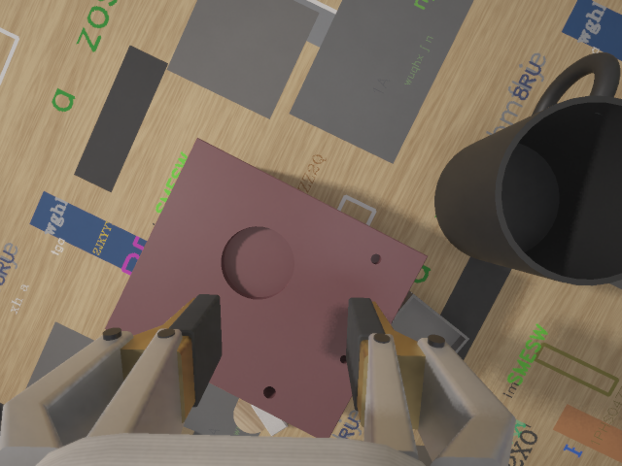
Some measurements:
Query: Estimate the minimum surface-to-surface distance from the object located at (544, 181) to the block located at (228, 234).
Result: 3.5cm.
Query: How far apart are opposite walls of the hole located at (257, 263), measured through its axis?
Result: 3.7cm.
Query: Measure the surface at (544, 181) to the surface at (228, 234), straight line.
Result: 22.0cm.
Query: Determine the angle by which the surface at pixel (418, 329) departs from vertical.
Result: 90°.
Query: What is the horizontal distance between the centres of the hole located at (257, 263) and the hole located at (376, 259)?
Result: 6.0cm.
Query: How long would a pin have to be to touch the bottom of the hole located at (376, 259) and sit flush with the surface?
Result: 0.5cm.
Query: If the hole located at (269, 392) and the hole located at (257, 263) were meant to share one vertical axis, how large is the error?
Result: 6.7cm.
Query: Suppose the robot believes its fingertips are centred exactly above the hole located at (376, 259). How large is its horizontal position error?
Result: 4.7cm.
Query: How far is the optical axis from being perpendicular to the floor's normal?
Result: 87°.
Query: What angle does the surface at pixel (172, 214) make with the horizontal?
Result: 0°.
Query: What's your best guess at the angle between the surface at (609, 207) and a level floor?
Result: 90°.
